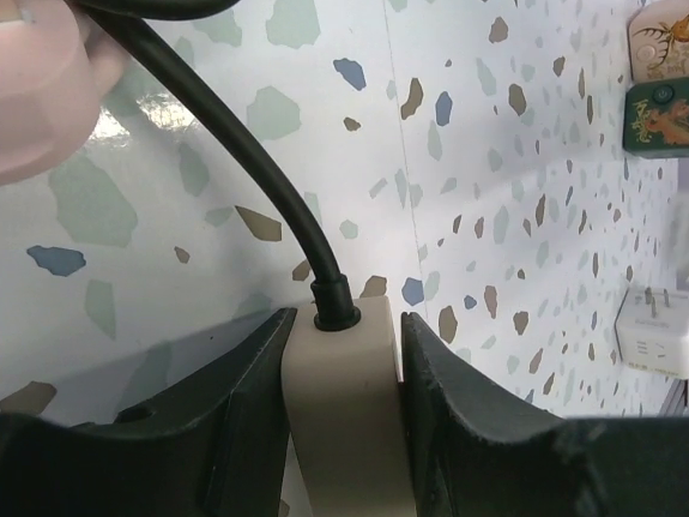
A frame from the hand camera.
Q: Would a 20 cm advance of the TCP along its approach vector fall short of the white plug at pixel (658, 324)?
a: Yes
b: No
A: b
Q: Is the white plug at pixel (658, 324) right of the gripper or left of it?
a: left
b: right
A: b
